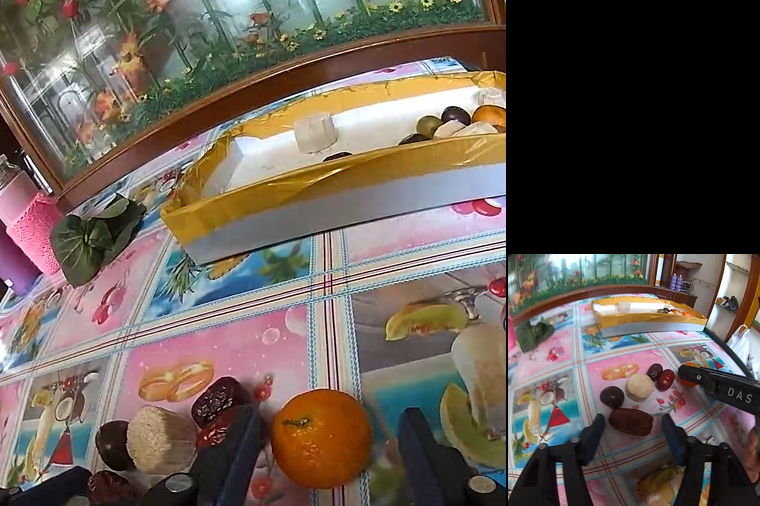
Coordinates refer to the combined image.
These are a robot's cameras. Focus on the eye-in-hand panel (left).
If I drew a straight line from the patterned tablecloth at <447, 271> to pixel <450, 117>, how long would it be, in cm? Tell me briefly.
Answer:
It comes to 15.5 centimetres.
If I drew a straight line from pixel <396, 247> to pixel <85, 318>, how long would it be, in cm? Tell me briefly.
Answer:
It comes to 27.0 centimetres.
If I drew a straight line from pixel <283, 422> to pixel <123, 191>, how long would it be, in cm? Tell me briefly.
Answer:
It comes to 48.1 centimetres.
